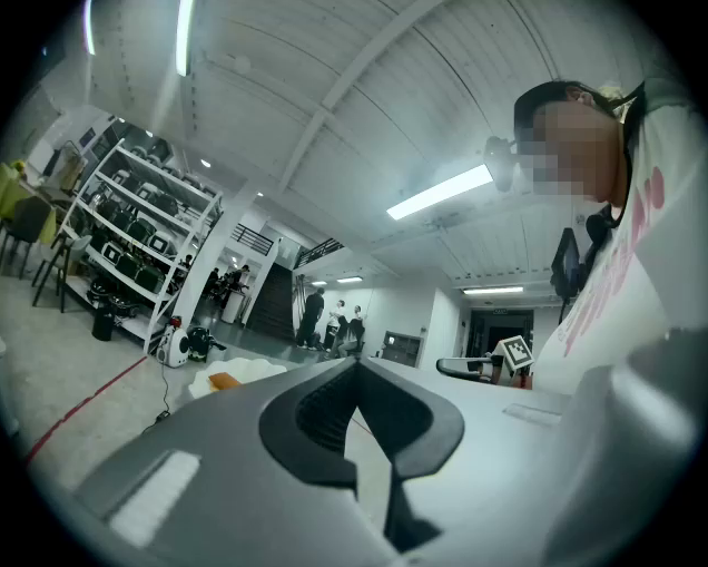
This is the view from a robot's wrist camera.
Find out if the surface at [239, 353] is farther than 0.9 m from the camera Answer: yes
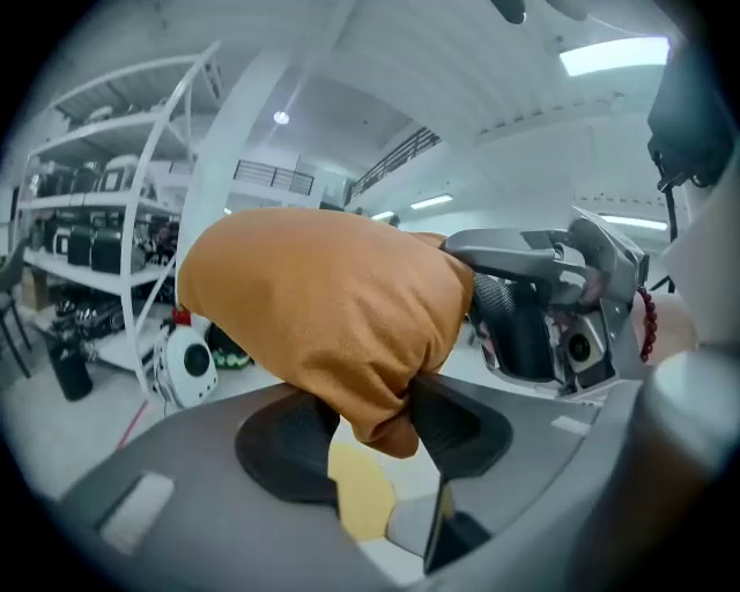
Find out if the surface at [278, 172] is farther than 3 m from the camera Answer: yes
